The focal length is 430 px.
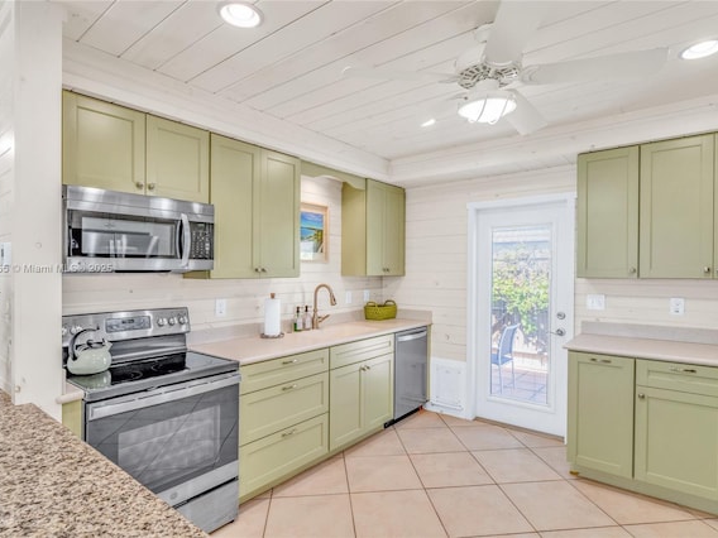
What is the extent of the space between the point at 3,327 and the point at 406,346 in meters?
2.91

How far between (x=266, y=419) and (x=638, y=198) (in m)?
2.93

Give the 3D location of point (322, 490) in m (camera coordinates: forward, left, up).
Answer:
(2.74, 0.23, -1.43)

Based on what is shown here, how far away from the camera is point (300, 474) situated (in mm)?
2944

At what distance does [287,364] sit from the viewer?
2.74 metres

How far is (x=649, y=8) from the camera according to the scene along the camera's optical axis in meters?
1.76

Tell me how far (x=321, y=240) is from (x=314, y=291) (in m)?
0.48

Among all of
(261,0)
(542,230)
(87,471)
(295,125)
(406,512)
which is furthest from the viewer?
(542,230)

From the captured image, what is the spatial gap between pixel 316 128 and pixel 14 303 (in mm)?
2212

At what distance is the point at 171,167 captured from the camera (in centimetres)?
246

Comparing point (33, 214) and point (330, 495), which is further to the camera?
point (330, 495)

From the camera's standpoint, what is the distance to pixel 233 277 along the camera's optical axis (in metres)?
2.79

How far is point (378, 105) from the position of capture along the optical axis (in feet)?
9.03

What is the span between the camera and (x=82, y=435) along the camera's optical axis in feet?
6.00

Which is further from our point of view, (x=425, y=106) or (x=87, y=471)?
(x=425, y=106)

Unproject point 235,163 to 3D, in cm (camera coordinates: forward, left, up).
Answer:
(281, 82, 70)

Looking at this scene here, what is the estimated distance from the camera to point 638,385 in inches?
107

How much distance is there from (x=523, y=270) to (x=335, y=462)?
2.28 meters

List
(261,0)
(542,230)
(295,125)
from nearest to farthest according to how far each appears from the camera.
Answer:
(261,0), (295,125), (542,230)

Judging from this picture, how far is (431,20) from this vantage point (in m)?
1.84

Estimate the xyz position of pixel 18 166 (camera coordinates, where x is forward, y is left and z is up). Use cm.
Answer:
(170, 137, 41)

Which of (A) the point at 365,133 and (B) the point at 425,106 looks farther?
(A) the point at 365,133

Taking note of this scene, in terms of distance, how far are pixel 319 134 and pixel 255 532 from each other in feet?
8.92
